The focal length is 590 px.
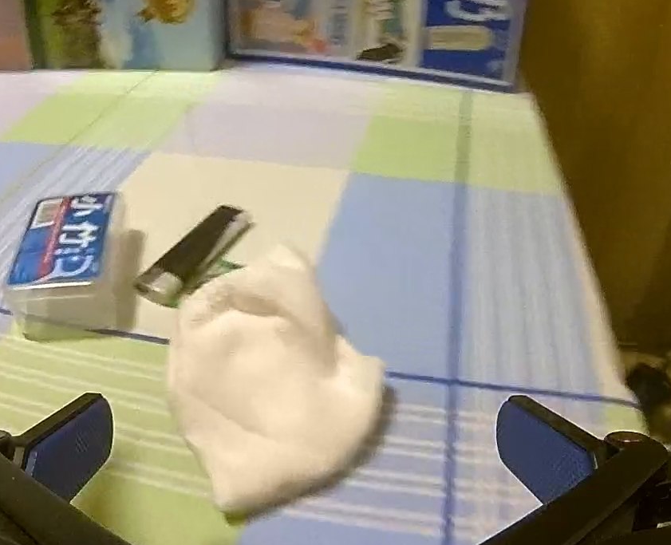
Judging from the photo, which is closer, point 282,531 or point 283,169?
point 282,531

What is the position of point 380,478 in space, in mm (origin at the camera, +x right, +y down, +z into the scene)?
(19, 81, 227)

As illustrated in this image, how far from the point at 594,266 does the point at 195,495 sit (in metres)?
0.694

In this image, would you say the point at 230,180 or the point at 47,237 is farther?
the point at 230,180

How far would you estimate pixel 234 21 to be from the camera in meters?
0.544

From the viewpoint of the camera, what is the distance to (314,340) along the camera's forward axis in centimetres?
23.7

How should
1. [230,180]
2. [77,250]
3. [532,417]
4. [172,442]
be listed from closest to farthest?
[532,417] < [172,442] < [77,250] < [230,180]

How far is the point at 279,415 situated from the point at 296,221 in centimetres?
16.1

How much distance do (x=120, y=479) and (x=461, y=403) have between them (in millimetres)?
149

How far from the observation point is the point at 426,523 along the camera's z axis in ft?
0.693

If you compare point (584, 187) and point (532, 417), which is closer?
point (532, 417)

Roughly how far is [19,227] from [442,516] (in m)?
0.299

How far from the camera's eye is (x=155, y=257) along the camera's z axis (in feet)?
1.072

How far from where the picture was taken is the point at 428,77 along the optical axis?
0.540 metres

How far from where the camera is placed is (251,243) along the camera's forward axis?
1.114 feet

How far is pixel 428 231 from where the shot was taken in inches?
14.03

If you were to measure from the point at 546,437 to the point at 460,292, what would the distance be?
205 millimetres

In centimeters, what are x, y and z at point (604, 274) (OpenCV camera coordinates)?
(37.4, 0.4, 77.4)

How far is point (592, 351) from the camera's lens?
11.16 inches

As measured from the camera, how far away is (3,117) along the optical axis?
46.5cm

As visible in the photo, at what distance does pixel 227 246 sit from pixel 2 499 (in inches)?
10.73

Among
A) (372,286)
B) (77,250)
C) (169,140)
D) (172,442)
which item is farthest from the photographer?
(169,140)

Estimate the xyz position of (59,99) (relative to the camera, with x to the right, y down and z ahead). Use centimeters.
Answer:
(-25.3, -15.9, 49.3)
